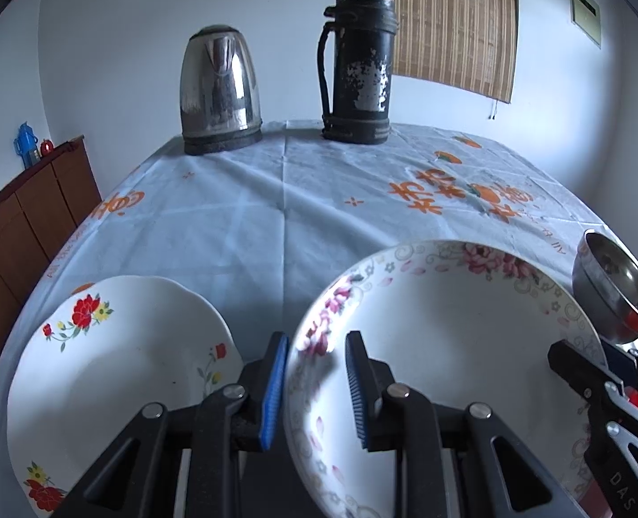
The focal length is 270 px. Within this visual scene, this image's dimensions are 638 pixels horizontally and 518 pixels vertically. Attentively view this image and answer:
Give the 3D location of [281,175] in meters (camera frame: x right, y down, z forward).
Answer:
(-0.049, -0.109, 0.342)

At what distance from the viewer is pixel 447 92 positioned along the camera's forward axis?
1.47 m

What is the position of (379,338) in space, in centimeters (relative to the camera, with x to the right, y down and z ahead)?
(3.3, 4.3, 14.2)

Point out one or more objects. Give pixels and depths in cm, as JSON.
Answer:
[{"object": "steel kettle", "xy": [220, 91], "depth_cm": 38.5}, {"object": "table", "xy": [280, 216], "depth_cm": 26.5}, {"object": "worn black flask", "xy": [358, 60], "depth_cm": 36.6}]

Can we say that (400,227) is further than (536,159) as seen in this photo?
No

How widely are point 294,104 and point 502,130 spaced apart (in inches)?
62.65

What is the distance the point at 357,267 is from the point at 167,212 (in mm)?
242

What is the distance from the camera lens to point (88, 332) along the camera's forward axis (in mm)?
132

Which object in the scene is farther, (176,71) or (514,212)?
(176,71)

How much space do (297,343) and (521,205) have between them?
400 millimetres

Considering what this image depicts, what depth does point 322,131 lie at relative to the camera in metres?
0.51

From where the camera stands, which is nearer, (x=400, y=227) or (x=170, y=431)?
(x=170, y=431)

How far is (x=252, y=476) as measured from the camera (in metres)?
0.10

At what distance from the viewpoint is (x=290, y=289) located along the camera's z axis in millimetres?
192

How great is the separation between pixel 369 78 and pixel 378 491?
0.51m

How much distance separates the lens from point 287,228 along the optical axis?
0.817 ft

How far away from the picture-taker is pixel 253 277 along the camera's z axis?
0.20 metres

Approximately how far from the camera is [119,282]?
14.9 cm
